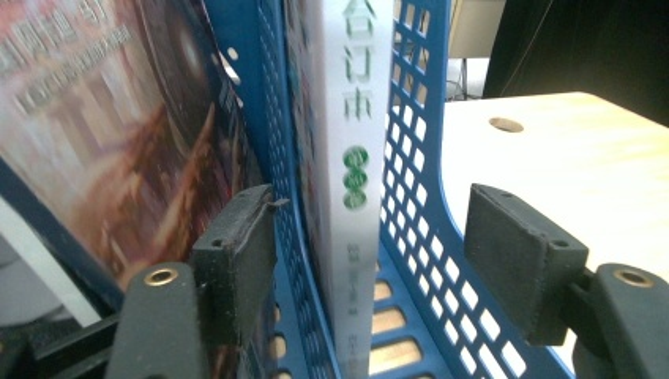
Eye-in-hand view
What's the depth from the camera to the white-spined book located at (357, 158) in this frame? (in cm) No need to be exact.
9 cm.
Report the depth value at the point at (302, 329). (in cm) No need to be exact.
Around 20 cm.
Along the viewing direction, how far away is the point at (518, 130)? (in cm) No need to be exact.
Its depth is about 48 cm.
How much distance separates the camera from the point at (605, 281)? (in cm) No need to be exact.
6 cm from the camera.
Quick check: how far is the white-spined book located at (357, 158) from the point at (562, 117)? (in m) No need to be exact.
approx 0.56 m
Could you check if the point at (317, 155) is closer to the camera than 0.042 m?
no
